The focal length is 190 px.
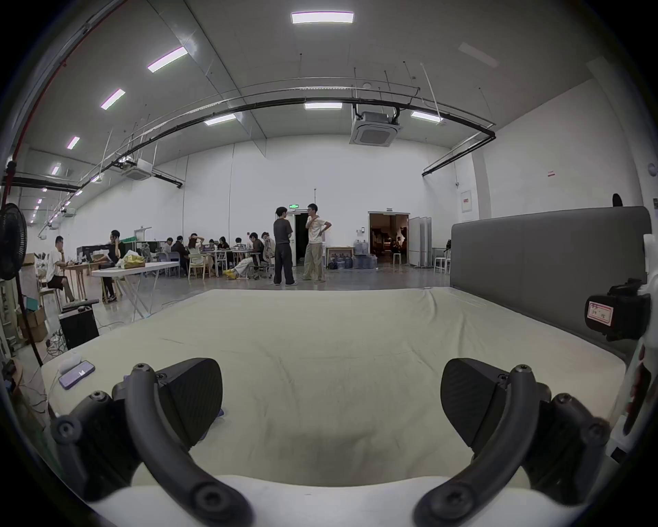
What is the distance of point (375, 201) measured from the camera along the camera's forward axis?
7.052 metres

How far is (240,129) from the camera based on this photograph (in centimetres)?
575.9

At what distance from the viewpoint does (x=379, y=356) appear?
21.54 inches

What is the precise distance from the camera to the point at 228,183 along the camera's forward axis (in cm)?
684.0

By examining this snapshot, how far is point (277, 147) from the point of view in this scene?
6.768 m

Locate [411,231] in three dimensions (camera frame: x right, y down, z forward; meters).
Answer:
(3.069, -1.201, 6.830)

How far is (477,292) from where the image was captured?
1044 millimetres

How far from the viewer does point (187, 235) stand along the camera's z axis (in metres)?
6.972

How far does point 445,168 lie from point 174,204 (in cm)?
1225.1

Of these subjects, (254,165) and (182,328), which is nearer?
(182,328)

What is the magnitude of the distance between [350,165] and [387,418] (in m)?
7.796

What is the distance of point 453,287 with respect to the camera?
1.334 m

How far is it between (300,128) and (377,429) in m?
8.170

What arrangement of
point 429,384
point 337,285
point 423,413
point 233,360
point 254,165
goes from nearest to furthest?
point 423,413, point 429,384, point 233,360, point 337,285, point 254,165

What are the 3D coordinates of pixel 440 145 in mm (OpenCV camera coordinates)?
(4929, -5242, 6743)

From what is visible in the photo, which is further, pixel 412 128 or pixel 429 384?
pixel 412 128

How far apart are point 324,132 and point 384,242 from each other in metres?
5.127

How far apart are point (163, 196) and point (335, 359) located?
10.714m

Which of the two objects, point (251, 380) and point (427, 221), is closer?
point (251, 380)

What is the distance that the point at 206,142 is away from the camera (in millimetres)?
6026

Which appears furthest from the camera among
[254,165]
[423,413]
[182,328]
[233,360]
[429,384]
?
[254,165]

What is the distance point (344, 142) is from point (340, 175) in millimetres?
1446

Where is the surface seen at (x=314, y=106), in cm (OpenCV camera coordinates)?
(-47.4, -490.7, 477.9)
